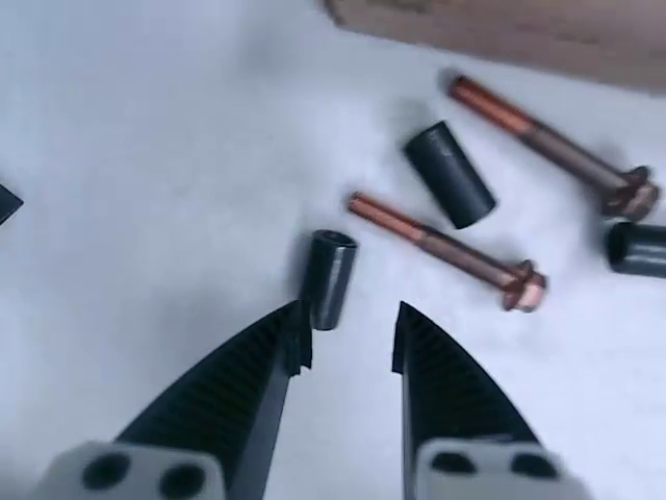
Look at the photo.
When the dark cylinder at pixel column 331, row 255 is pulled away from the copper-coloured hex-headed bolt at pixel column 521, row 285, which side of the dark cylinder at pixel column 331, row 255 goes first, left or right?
left

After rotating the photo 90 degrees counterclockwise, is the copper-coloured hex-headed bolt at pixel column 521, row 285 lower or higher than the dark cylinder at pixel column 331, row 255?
higher

